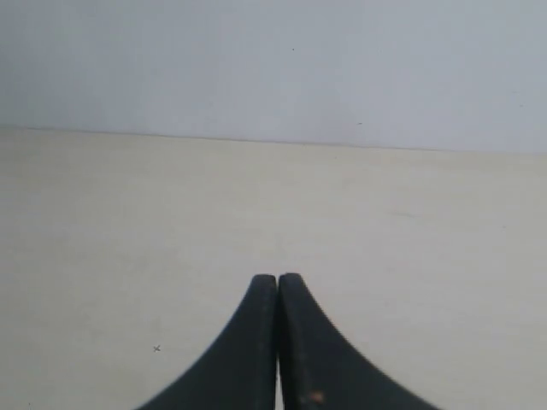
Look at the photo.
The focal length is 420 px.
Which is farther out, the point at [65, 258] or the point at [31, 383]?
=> point at [65, 258]
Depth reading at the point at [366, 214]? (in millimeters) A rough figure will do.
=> 577
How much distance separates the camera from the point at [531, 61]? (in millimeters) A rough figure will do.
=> 515
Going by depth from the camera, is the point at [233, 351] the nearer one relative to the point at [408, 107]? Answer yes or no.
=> yes
